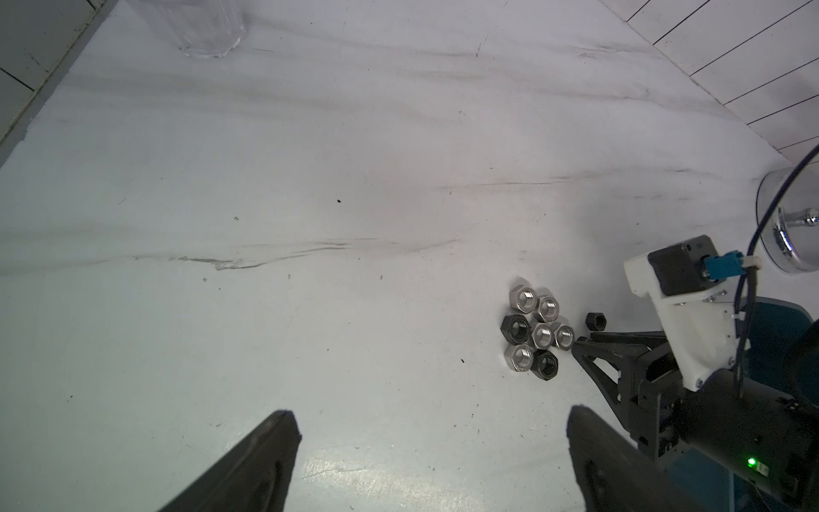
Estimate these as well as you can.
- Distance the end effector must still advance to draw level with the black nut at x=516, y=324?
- About 15.9 cm
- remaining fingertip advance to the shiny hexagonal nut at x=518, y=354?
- About 14.4 cm
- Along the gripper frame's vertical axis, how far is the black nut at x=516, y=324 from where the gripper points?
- Down by 9.2 cm
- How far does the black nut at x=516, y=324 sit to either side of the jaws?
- Right by 9.3 cm
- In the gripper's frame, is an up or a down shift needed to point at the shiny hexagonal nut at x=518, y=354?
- Down
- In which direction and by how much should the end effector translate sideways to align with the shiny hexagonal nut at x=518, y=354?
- Right by 9.4 cm
